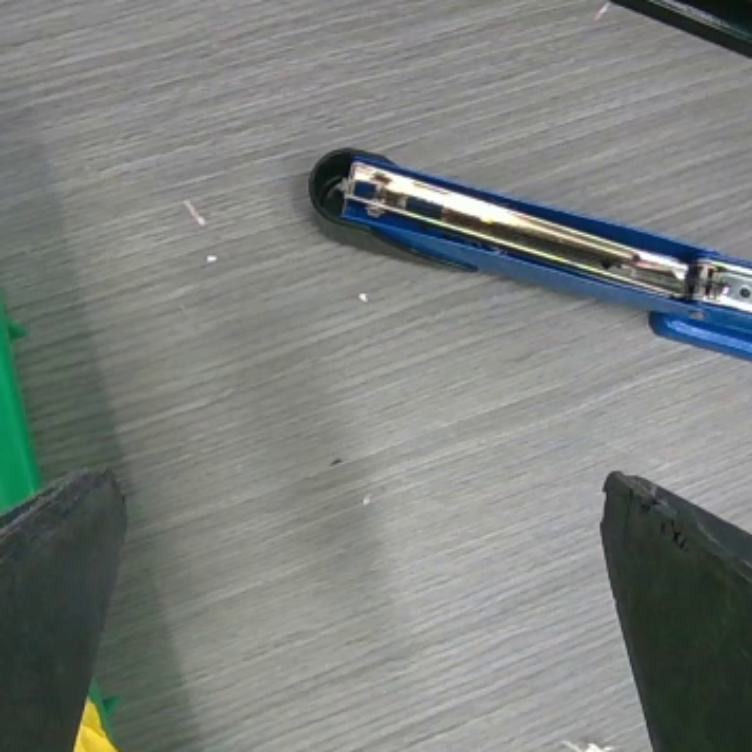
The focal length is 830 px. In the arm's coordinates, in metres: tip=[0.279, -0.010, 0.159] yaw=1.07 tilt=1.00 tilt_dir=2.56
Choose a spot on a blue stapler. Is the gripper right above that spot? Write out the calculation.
Blue stapler: pixel (710, 301)
Going straight down, the gripper lands at: (312, 493)
Offset right in the image ≈ 0.138 m
Offset up in the image ≈ 0.067 m
Image right, in the arm's axes = (cos(yaw), sin(yaw)) = (cos(1.07), sin(1.07)) = (0.480, 0.877)
Image up, in the arm's axes = (-sin(yaw), cos(yaw)) = (-0.877, 0.480)
Move = offset right × image right + offset up × image up = 0.138 × (0.480, 0.877) + 0.067 × (-0.877, 0.480) = (0.007, 0.153) m
New position = tip + move = (0.279, -0.010) + (0.007, 0.153) = (0.286, 0.143) m
Length of the move = √(0.007² + 0.153²) = 0.153 m
Lined up (within 0.02 m)? 0.153 ≥ 0.02, so no
